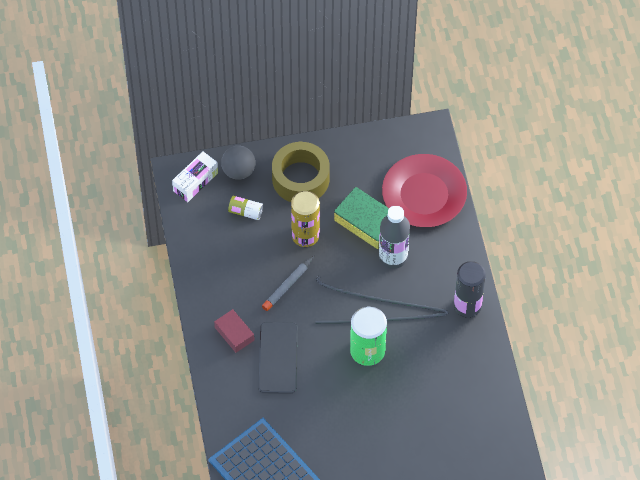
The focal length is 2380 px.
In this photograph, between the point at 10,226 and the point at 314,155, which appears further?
the point at 10,226

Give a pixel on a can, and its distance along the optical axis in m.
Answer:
(305,218), 4.493 m

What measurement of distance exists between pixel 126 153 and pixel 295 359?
1452mm

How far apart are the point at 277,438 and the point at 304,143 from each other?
619mm

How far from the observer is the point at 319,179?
15.141ft

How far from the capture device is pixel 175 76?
5050 mm

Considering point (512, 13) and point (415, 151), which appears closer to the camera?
point (415, 151)

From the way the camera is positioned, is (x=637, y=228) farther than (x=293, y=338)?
Yes

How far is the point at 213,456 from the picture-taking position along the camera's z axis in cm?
436.7

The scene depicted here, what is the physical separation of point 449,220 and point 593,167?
49.00 inches

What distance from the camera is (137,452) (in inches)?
212.72

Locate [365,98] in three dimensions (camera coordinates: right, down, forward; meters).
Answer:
(0.101, -0.314, 5.275)

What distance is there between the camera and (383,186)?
4643 millimetres

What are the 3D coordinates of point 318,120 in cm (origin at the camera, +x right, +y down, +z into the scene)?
(-0.3, -26.7, 531.6)

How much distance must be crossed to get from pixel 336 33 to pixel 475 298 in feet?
2.729

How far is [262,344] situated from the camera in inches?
176.58

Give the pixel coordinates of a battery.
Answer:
(245, 207)

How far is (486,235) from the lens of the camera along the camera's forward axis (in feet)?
18.634

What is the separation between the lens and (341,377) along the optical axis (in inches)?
175.63
